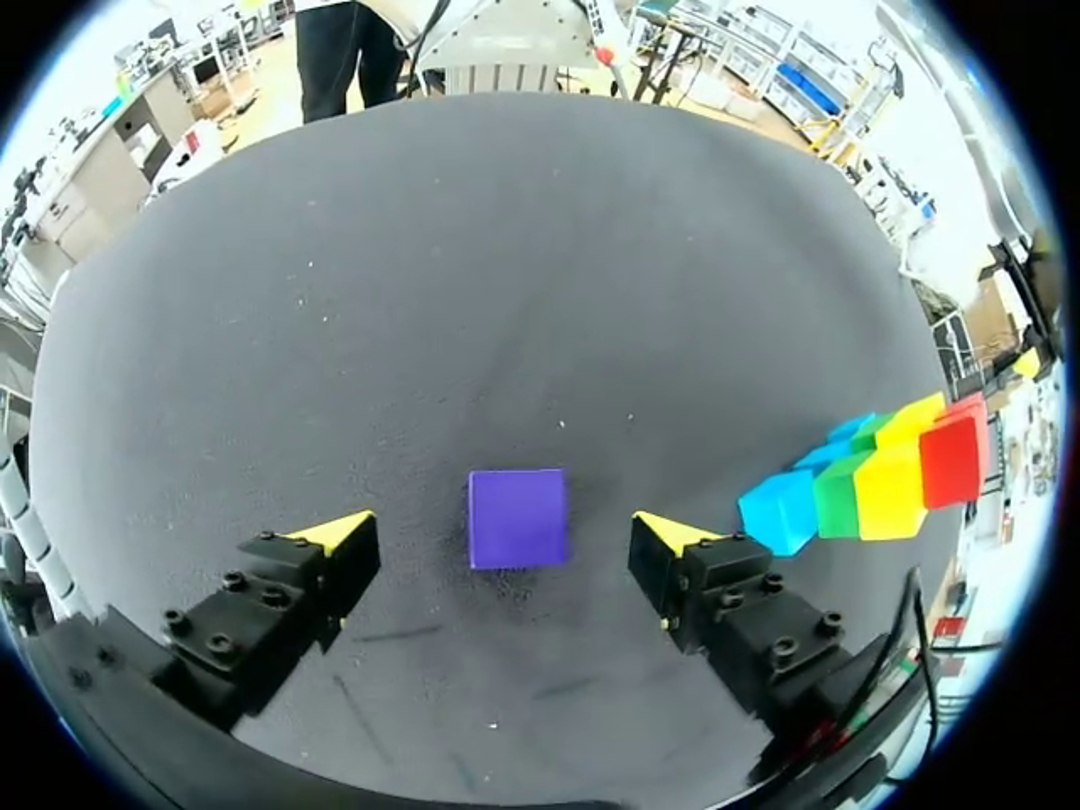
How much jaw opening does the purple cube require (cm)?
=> 2.9 centimeters
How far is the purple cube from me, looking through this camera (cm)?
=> 9.9 centimeters
